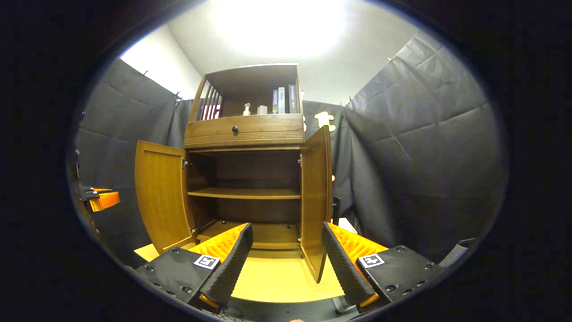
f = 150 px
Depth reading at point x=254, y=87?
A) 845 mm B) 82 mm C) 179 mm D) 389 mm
A) 845 mm

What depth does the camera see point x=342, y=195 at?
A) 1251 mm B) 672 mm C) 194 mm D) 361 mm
A) 1251 mm

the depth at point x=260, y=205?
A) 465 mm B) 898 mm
B) 898 mm

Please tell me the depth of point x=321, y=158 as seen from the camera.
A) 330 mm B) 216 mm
A) 330 mm

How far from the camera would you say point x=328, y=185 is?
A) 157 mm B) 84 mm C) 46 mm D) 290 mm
D) 290 mm

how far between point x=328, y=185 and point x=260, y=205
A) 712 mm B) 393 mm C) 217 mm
A) 712 mm

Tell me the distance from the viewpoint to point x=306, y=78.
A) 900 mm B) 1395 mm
B) 1395 mm

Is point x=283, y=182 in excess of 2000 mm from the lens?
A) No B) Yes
A) No

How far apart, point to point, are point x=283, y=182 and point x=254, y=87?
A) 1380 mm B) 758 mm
B) 758 mm

